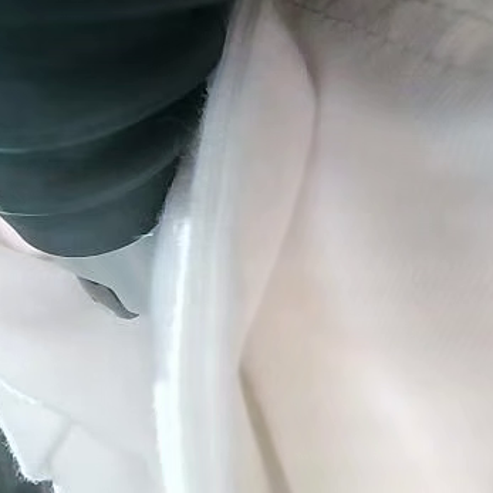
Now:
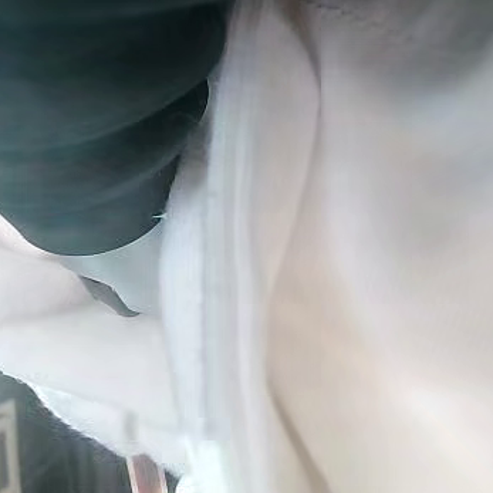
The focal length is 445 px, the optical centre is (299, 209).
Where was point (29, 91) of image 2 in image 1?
on the gripper
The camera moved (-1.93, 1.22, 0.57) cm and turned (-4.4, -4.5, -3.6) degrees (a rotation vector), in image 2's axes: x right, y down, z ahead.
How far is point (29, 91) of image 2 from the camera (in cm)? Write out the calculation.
Match in image 1: it moves with the camera, so can't triangulate
Depth ≈ 5.3 cm
